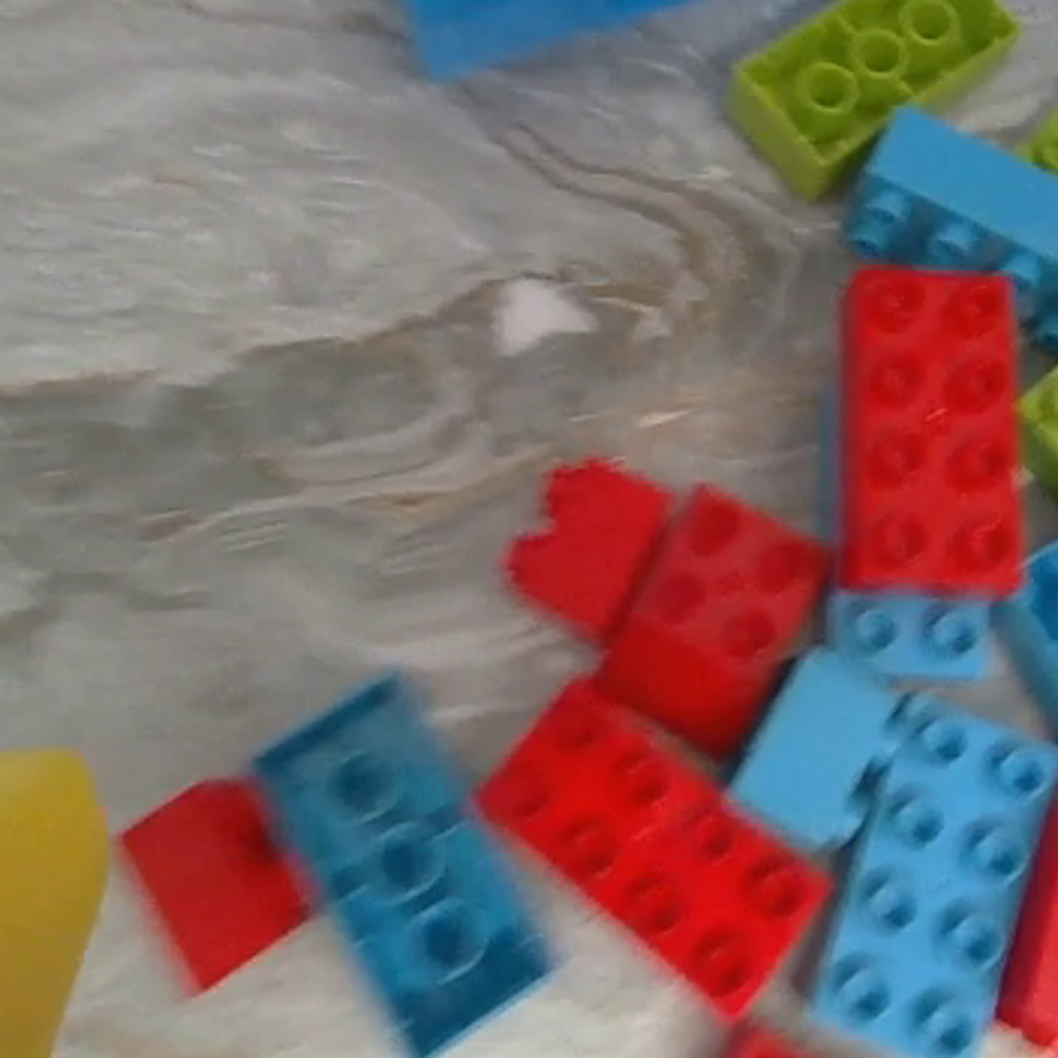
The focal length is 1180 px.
**Question:** Would you mind estimating how wide the red neighbour located at (930, 440) is?
**Answer:** ~3.4 centimeters

**Question:** The red neighbour located at (930, 440) length?
**Answer:** ~6.3 centimeters

**Question:** i need the depth for the red neighbour located at (930, 440)
**Answer:** ~22.8 centimeters

